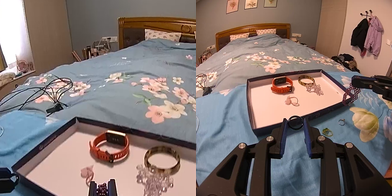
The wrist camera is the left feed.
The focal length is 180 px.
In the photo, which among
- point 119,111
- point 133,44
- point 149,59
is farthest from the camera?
point 133,44

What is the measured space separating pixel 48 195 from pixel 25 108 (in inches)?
26.72

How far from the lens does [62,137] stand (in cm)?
36.3

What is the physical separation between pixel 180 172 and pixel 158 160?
0.046m

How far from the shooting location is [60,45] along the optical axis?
2846mm

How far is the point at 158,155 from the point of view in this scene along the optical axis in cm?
29.2

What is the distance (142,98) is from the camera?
24.32 inches

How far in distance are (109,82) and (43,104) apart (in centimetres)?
33.2

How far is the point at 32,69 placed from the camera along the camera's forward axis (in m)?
2.532

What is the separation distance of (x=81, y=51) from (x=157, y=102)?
2.572 meters

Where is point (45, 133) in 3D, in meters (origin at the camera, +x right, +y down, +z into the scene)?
(-0.119, 0.077, 0.396)

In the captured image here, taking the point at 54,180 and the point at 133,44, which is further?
the point at 133,44

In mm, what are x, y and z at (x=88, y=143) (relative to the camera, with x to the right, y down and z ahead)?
(-19, 89, 350)

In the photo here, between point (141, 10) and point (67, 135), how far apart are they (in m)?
2.287

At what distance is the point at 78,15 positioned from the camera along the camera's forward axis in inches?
108.01

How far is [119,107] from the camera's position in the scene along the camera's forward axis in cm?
59.4

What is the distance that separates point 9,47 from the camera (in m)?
2.446

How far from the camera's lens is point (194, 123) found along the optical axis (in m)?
0.491

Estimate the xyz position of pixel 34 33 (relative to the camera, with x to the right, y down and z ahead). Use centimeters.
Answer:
(-89.4, -96.8, 241.1)

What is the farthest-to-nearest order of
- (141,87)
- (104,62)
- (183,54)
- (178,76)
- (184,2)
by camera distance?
(184,2), (183,54), (104,62), (178,76), (141,87)

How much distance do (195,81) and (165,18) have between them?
1461 mm

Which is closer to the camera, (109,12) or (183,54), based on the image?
(183,54)

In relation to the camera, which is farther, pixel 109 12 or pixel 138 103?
pixel 109 12
